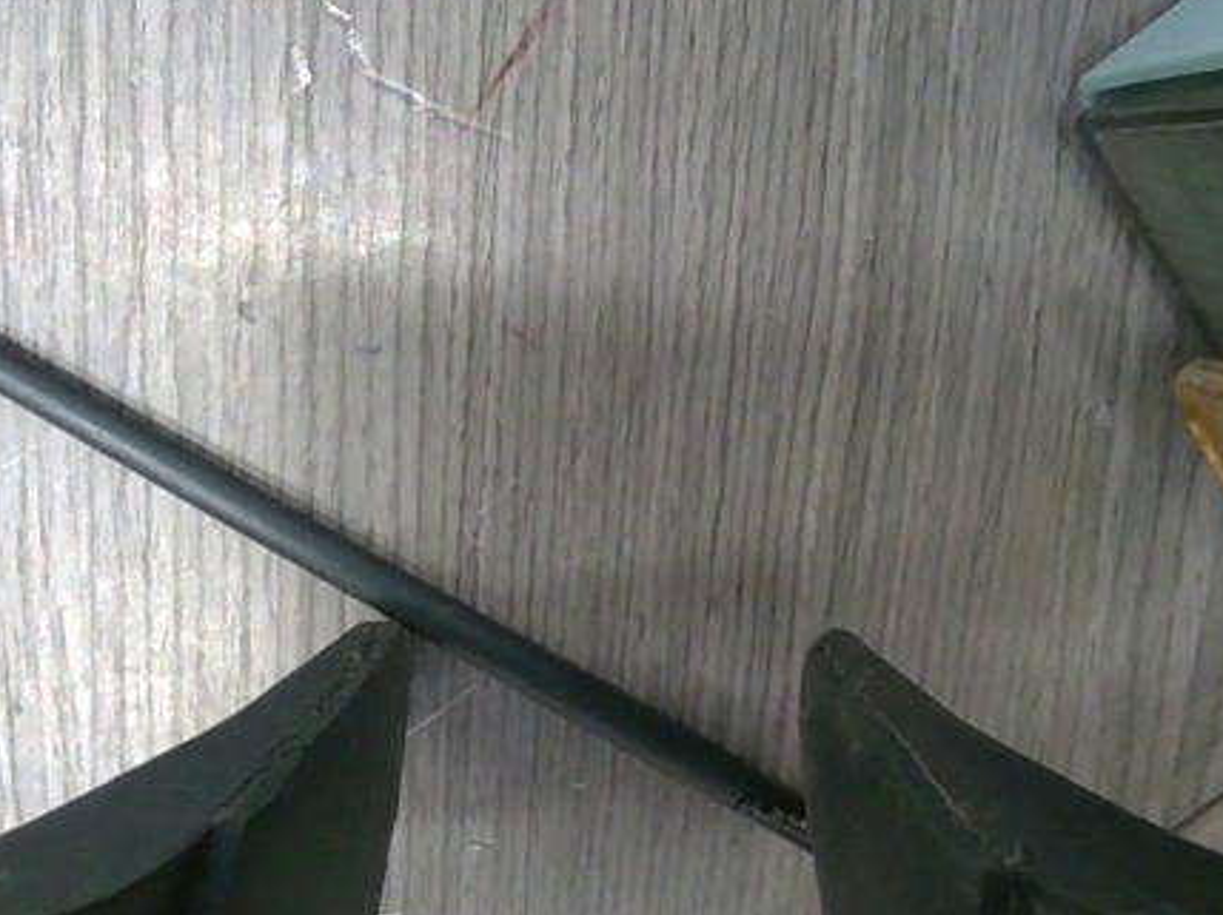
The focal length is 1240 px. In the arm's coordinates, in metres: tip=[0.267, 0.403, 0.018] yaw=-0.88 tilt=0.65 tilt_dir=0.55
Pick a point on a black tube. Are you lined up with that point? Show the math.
Black tube: pixel (35, 386)
Where the gripper would land if lowered straight down: (593, 641)
Offset right in the picture ≈ -0.064 m
Offset up in the picture ≈ 0.033 m
Picture right, in the arm's axes = (cos(yaw), sin(yaw)) = (cos(-0.88), sin(-0.88)) = (0.637, -0.771)
Picture up, in the arm's axes = (-sin(yaw), cos(yaw)) = (0.771, 0.637)
Move = offset right × picture right + offset up × picture up = -0.064 × (0.637, -0.771) + 0.033 × (0.771, 0.637) = (-0.015, 0.070) m
New position = tip + move = (0.267, 0.403) + (-0.015, 0.070) = (0.252, 0.473) m
Distance to move = √((-0.015)² + 0.070²) = 0.072 m
Lined up (within 0.02 m)? 0.072 ≥ 0.02, so no
